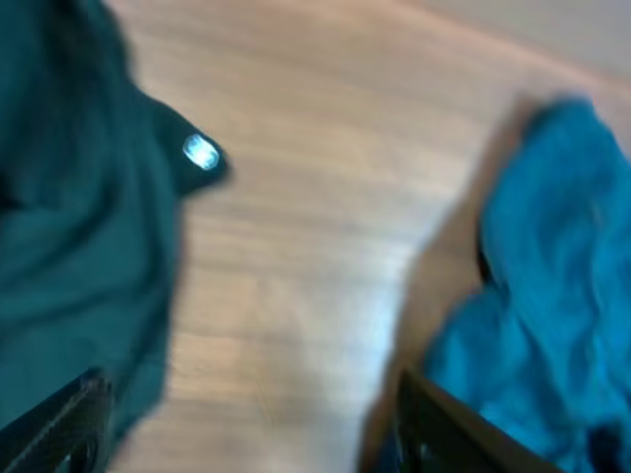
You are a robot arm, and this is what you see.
The left/right displacement of the blue cloth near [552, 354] relative to the tool tip is 247 mm to the right.
The forward distance from the fingertips along the gripper's pointing direction to the blue cloth is 204 mm.
The gap from the gripper tips to the small white label is around 253 mm.
